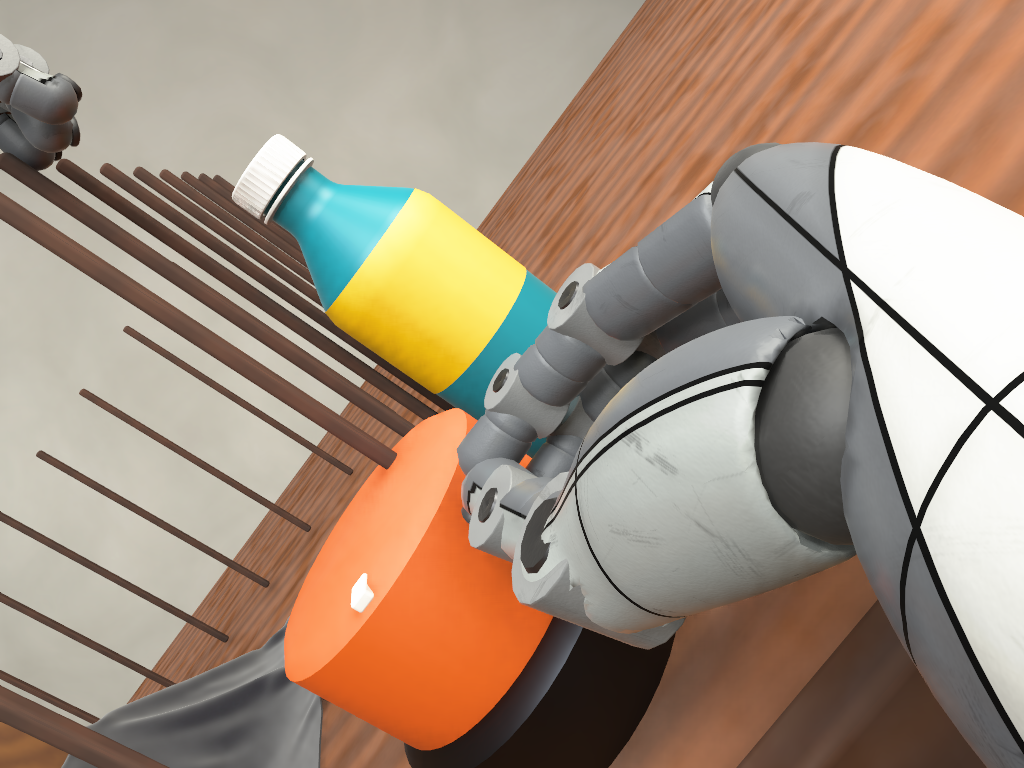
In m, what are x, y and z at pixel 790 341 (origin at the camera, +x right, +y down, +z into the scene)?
(0.033, -0.005, 0.094)

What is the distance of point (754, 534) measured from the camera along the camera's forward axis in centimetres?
8.8

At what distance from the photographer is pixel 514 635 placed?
205 mm

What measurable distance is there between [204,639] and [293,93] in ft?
4.922

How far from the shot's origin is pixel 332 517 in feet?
2.379

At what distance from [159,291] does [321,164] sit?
53.4 centimetres

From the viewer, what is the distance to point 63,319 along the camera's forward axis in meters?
2.037

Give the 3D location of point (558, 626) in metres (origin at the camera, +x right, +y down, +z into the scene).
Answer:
(0.012, 0.064, 0.209)

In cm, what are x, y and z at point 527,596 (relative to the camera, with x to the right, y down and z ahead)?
(0.2, 3.2, 12.1)

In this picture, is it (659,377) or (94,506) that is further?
(94,506)

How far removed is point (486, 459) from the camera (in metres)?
0.187

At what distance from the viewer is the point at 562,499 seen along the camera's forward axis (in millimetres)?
116

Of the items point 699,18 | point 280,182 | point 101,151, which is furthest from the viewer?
point 101,151

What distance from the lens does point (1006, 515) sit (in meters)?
0.058

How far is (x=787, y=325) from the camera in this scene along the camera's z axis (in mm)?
89

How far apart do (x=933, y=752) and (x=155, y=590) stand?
2408mm

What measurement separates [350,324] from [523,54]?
6.315 feet

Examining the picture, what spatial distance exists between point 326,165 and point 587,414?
6.581 ft

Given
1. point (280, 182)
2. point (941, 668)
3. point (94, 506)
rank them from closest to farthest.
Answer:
point (941, 668)
point (280, 182)
point (94, 506)

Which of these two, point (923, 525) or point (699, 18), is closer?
point (923, 525)

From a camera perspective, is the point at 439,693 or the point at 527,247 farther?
the point at 527,247

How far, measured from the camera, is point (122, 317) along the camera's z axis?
6.754 ft

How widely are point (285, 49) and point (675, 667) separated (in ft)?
6.799
